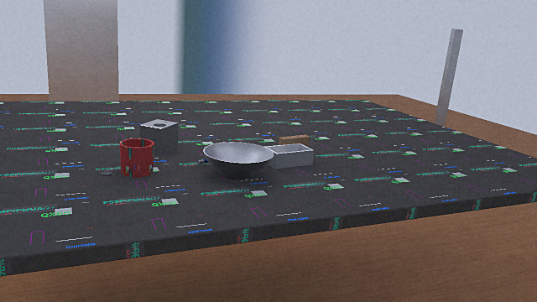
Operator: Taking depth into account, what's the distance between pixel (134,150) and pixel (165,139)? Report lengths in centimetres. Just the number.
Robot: 18.2
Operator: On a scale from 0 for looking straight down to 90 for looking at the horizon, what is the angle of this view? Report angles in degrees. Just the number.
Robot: 73
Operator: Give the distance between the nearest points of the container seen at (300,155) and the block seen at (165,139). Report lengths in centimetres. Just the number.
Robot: 22.9
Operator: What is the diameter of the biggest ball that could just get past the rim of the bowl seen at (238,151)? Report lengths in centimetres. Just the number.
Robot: 15.4
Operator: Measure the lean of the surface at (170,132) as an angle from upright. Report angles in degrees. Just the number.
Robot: 0
